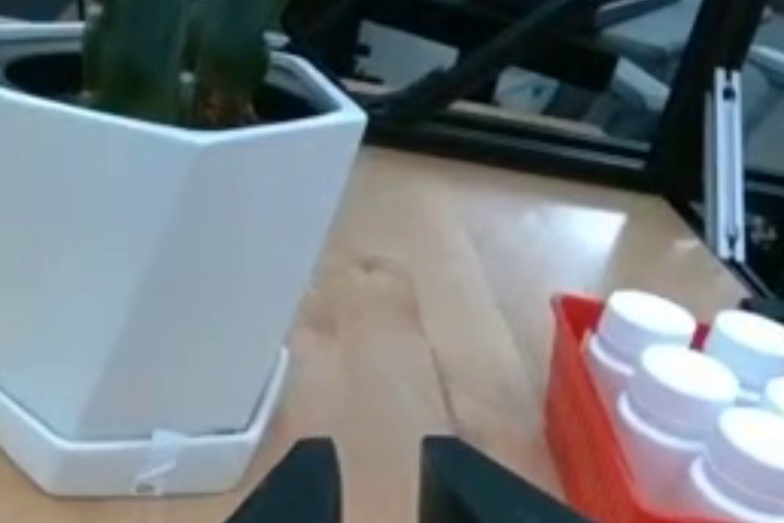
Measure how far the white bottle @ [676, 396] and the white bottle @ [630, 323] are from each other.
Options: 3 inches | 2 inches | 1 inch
2 inches
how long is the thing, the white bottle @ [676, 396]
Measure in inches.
2 inches
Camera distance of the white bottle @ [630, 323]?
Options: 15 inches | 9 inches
15 inches
